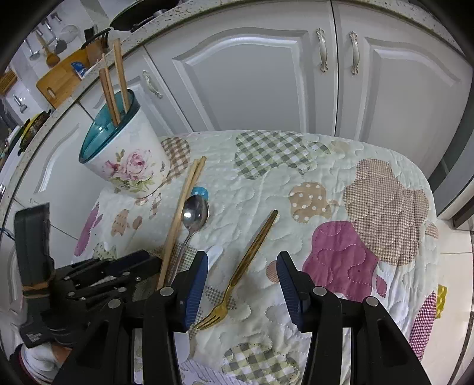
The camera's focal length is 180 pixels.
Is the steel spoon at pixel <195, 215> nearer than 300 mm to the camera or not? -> Yes.
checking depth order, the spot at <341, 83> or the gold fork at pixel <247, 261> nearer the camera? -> gold fork at pixel <247, 261>
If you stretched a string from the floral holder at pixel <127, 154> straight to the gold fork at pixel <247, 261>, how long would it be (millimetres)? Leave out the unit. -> 189
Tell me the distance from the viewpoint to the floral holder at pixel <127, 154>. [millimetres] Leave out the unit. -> 189
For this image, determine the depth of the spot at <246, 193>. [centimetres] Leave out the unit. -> 20.8
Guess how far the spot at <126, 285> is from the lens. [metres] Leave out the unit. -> 0.129
